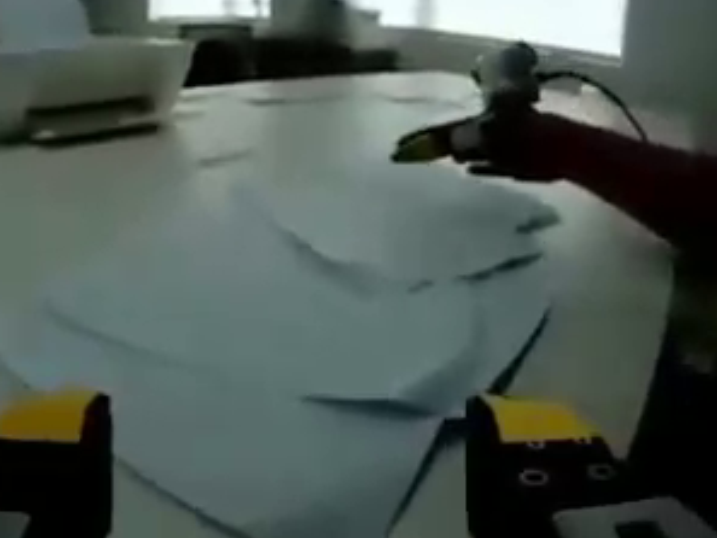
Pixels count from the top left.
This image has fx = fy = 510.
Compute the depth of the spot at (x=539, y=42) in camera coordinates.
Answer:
230.5 centimetres.
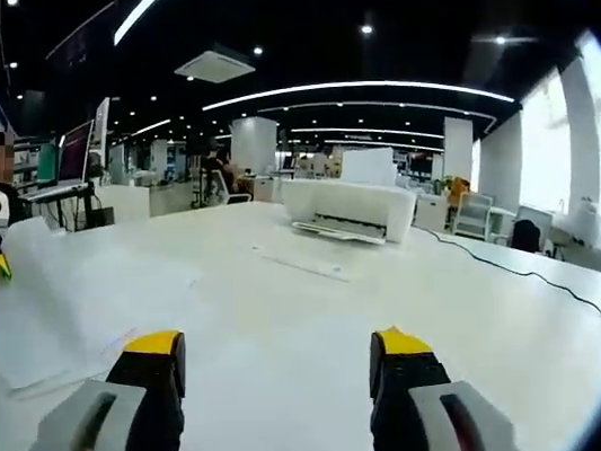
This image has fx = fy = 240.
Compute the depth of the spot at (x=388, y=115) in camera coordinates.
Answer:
518.3 centimetres.
